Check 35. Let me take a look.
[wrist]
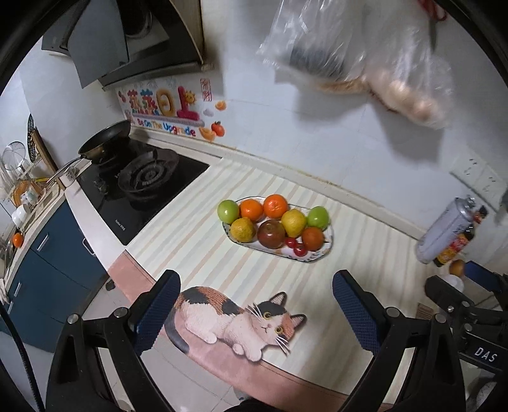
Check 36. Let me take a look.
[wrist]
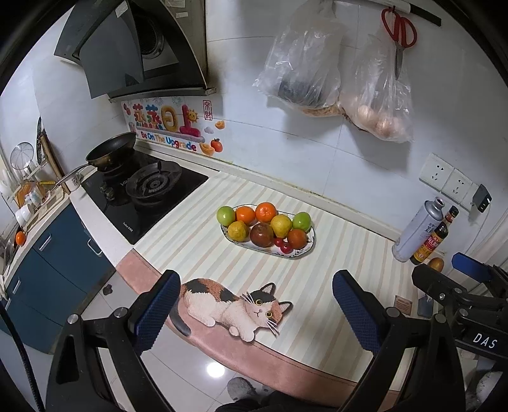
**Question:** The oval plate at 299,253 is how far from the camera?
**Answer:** 50.9cm.

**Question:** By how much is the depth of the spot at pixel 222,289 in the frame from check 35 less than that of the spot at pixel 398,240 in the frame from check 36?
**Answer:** 9.9cm.

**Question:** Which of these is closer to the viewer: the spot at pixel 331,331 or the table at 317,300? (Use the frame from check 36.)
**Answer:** The spot at pixel 331,331.

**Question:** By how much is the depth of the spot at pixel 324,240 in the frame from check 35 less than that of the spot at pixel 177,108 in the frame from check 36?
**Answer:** 23.5cm.

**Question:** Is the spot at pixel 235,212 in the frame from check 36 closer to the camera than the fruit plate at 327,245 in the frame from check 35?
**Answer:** No.

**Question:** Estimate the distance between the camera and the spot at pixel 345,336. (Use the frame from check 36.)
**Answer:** 36.7cm.

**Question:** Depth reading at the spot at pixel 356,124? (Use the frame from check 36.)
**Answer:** 35.5cm.

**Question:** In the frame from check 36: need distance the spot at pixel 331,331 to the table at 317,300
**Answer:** 8.9cm.

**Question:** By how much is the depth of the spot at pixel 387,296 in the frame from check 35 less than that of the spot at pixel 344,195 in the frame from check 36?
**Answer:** 21.6cm.

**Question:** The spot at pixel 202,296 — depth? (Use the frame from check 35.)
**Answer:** 39.1cm.

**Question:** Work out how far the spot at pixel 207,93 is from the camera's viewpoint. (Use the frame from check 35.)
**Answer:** 52.5cm.

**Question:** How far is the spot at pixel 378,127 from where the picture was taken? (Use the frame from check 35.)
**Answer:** 34.6cm.

